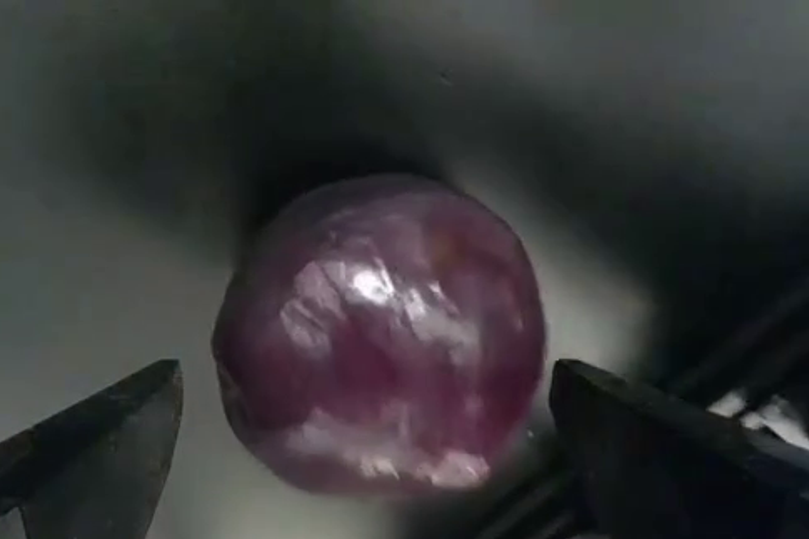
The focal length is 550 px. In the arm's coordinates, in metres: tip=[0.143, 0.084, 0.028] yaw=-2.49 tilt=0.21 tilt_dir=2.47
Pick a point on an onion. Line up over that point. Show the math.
Onion: at (377, 332)
Where the gripper would land: (381, 389)
Gap right in the picture ≈ -0.003 m
Gap up in the picture ≈ 0.020 m
Picture right, in the arm's axes = (cos(yaw), sin(yaw)) = (cos(-2.49), sin(-2.49)) = (-0.795, -0.606)
Picture up, in the arm's axes = (-sin(yaw), cos(yaw)) = (0.606, -0.795)
Move = gap right × picture right + gap up × picture up = -0.003 × (-0.795, -0.606) + 0.020 × (0.606, -0.795) = (0.015, -0.014) m
Goal = tip + move = (0.143, 0.084) + (0.015, -0.014) = (0.158, 0.070) m
Length of the move = √(0.015² + (-0.014)²) = 0.021 m
Lined up to begin with (within 0.02 m)? 0.021 ≥ 0.02, so no
